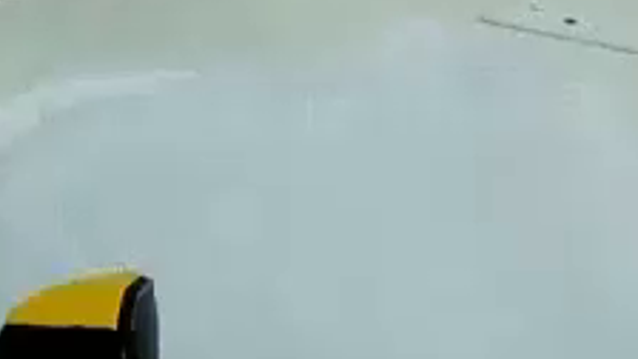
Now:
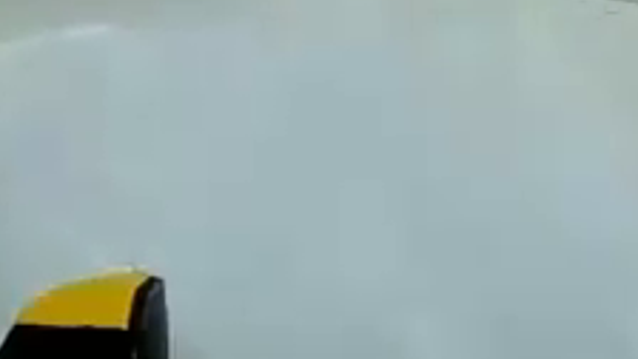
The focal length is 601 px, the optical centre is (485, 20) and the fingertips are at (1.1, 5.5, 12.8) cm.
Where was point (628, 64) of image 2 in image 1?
out of view
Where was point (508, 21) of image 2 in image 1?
[547, 76]
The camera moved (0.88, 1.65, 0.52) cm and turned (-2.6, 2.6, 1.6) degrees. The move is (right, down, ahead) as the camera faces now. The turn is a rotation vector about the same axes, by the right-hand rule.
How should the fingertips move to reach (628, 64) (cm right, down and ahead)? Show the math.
In image 1: out of view, so can't triangulate
Depth ~ 27.6 cm
Right of the camera ~ 6.7 cm
Down from the camera ~ 2.1 cm
From the fingertips = (right, down, depth) - fingertips = (6.7, 2.1, 27.6) - (1.1, 5.5, 12.8) = (5.6, -3.4, 14.8) cm
Between the fingers? no
